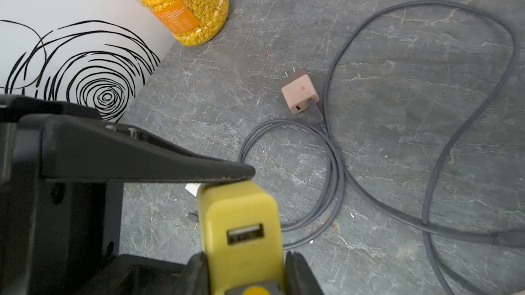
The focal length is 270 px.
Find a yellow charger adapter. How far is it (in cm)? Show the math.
Pixel: (241, 229)
Endpoints: (207, 260), (282, 250)
Size in the image = sqrt((282 - 207)**2 + (260 - 250)**2) = 76 px
True size ~ 2.4 cm
Distance = focal length * true size / size in the image = 270 * 2.4 / 76 = 8.5 cm
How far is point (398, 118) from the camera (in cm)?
30.8
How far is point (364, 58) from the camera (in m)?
0.360
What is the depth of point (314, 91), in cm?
35.1
